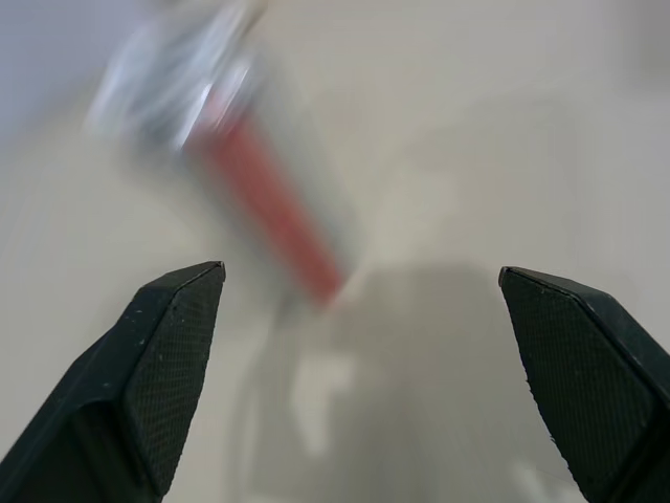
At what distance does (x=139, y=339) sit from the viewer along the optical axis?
0.07 metres

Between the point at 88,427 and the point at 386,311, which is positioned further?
the point at 386,311

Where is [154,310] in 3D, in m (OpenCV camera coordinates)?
(-0.031, 0.010, 0.070)

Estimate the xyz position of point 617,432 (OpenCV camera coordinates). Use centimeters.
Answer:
(4.4, 2.8, 6.3)

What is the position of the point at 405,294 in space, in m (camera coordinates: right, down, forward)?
(0.026, 0.016, 0.154)

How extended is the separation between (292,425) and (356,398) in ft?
0.08

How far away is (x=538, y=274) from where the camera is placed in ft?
0.31

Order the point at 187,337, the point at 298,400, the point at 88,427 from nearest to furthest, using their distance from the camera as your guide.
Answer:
the point at 88,427 → the point at 187,337 → the point at 298,400

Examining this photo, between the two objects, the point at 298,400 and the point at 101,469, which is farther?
the point at 298,400

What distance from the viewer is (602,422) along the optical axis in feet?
0.22

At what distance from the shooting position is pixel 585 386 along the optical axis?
70 mm

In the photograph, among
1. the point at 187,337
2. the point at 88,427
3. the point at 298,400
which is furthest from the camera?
the point at 298,400

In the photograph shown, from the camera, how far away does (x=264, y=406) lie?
5.82 inches

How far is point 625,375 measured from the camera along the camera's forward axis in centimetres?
6.2

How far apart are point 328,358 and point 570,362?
0.298ft

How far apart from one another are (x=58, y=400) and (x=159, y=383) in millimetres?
14

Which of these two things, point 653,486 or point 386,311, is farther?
point 386,311

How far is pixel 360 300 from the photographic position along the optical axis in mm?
159

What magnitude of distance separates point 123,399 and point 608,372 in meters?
0.07

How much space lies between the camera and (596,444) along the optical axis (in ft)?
0.22

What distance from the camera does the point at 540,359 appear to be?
8.5 centimetres

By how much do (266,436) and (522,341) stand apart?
3.67 inches

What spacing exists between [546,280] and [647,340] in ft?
0.08
